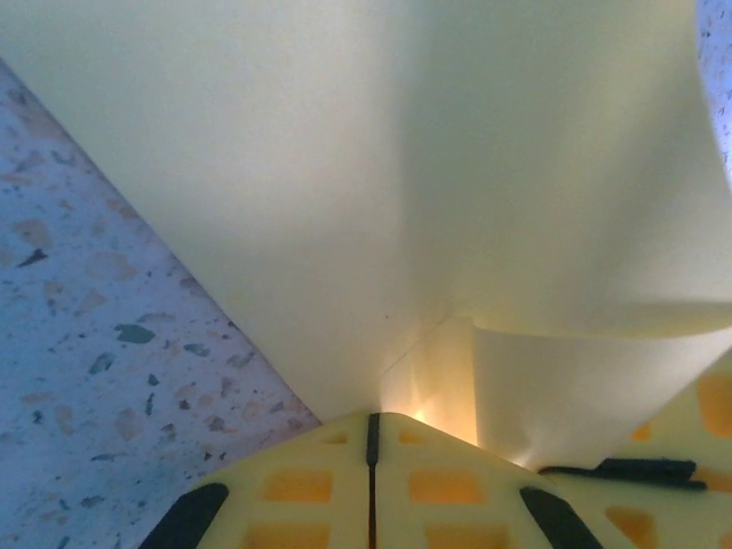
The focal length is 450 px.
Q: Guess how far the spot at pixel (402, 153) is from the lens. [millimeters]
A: 76 mm
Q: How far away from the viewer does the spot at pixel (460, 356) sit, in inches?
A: 4 in
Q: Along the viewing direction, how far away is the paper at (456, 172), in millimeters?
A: 82 mm
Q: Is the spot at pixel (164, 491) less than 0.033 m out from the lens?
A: Nope
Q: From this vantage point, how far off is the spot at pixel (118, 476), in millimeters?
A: 69 mm
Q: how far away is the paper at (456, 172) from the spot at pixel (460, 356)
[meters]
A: 0.04 m
